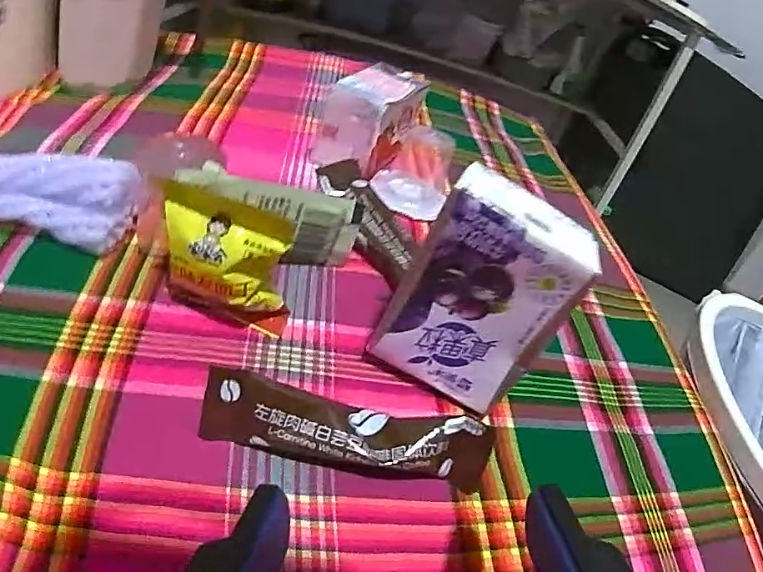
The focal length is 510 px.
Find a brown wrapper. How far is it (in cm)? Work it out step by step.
Position in the image: (342, 434)
Edges: (203, 401), (488, 461)
Span in the image = √((488 − 203)² + (461 − 401)²) = 291 px
Actual span ≈ 9.1 cm
Depth = focal length × actual span ÷ span in the image = 510 × 9.1 ÷ 291 = 15.9 cm
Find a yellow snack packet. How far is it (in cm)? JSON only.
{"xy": [219, 252], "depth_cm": 15.4}
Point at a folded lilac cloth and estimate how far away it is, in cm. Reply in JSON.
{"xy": [37, 188], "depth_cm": 16.6}
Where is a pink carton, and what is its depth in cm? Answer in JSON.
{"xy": [371, 118], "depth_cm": 24.5}
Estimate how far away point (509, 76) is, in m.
1.044
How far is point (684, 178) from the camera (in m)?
1.199
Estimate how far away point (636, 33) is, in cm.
101.5
